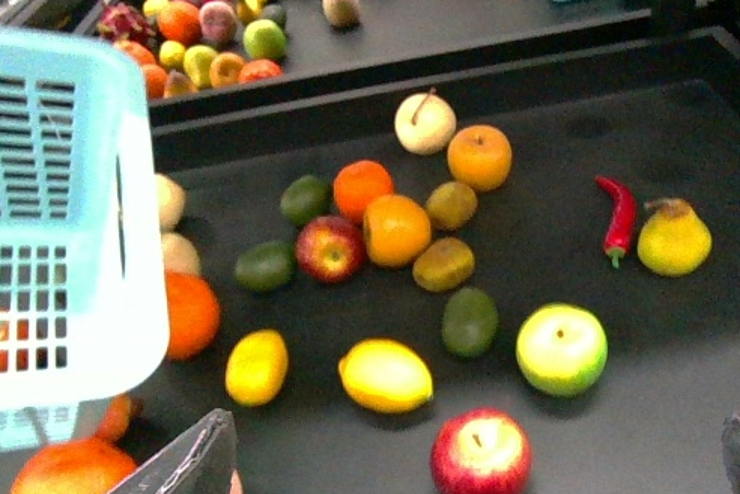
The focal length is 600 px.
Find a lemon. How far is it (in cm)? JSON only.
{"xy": [384, 377], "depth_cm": 56.7}
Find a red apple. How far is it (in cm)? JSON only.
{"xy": [482, 458], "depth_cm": 47.3}
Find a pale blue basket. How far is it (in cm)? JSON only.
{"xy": [35, 232], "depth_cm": 56.3}
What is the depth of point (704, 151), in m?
0.801
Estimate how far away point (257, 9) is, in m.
1.514
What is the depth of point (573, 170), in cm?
81.7
